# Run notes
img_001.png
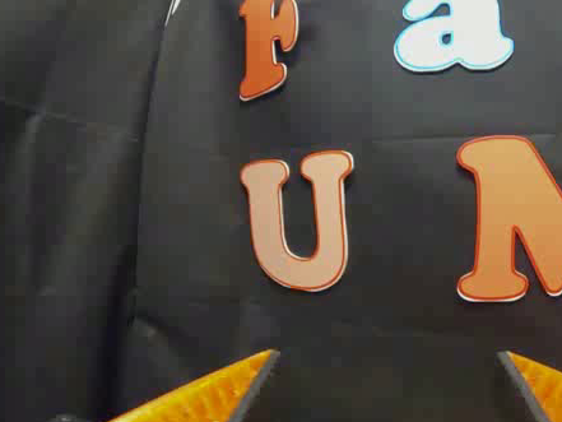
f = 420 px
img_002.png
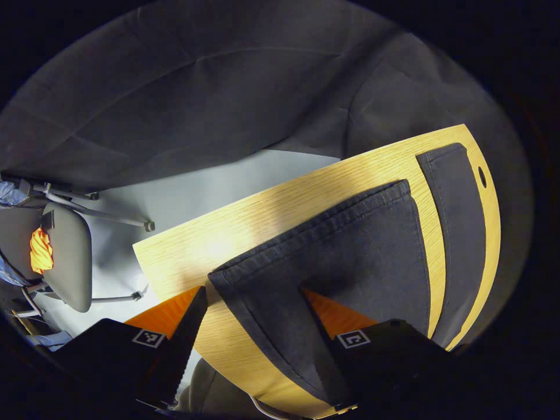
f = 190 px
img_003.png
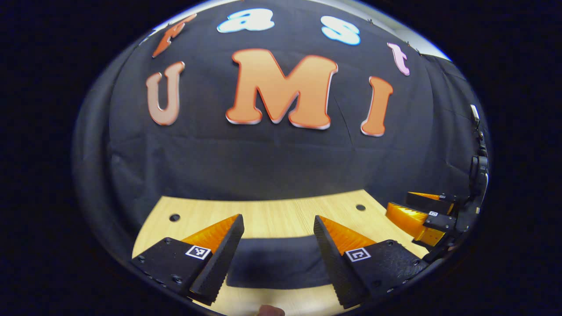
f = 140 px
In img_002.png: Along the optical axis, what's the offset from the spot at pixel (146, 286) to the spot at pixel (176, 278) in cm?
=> Something like -70 centimetres.
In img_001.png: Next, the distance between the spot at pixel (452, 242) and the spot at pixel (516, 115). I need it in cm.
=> They're about 26 centimetres apart.
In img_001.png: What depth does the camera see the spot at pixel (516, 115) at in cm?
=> Somewhere near 54 centimetres.
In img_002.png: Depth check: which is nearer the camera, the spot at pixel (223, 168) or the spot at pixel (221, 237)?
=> That would be the spot at pixel (221, 237).
